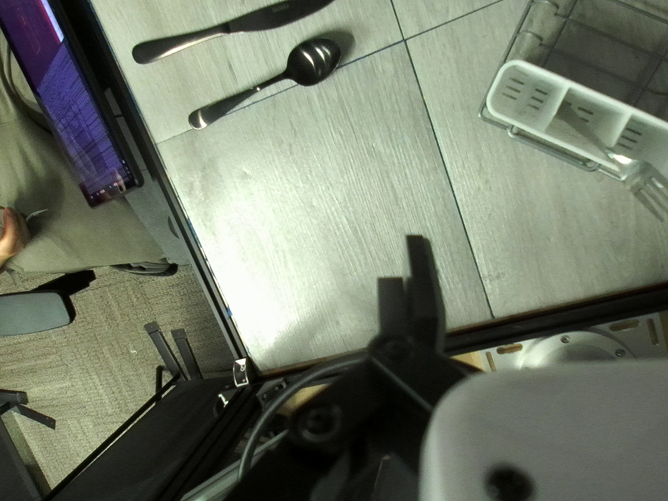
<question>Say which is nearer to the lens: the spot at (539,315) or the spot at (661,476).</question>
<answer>spot at (661,476)</answer>
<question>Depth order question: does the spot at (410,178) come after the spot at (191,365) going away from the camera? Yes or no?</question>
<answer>no</answer>
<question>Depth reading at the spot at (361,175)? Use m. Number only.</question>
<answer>0.533</answer>
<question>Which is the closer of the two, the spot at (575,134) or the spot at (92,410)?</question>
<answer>spot at (575,134)</answer>
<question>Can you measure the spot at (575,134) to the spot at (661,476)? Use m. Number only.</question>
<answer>0.367</answer>
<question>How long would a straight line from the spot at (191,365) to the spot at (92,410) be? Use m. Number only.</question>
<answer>0.545</answer>
